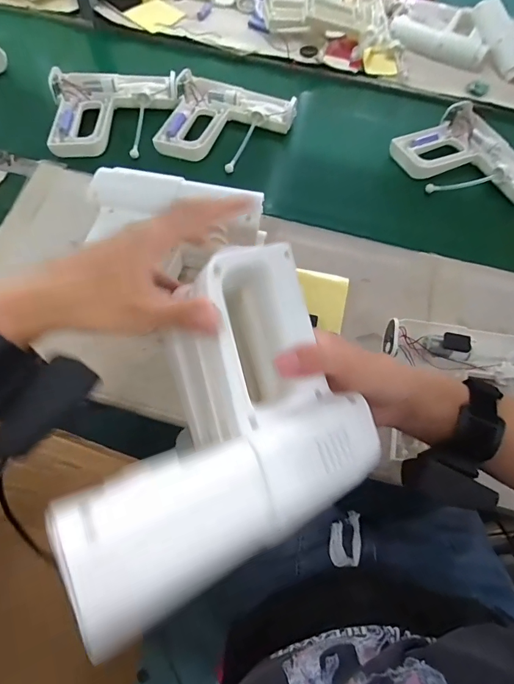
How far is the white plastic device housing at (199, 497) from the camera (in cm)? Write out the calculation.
Opposite edges: (69, 598), (362, 396)
True size: about 23.5 cm
Size in the image = sqrt((362 - 69)^2 + (598 - 396)^2) = 356 px
Focal length: about 390 px
Depth = focal length * true size / size in the image = 390 * 23.5 / 356 = 25.7 cm
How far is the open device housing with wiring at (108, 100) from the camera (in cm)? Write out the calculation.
Opposite edges: (52, 96), (177, 96)
True size: about 22.0 cm
Size in the image = 177 - 52 = 125 px
Depth = focal length * true size / size in the image = 390 * 22.0 / 125 = 68.6 cm
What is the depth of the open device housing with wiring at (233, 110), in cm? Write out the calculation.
Opposite edges: (175, 83), (296, 114)
True size: about 21.9 cm
Size in the image = sqrt((296 - 175)^2 + (114 - 83)^2) = 125 px
Depth = focal length * true size / size in the image = 390 * 21.9 / 125 = 68.3 cm
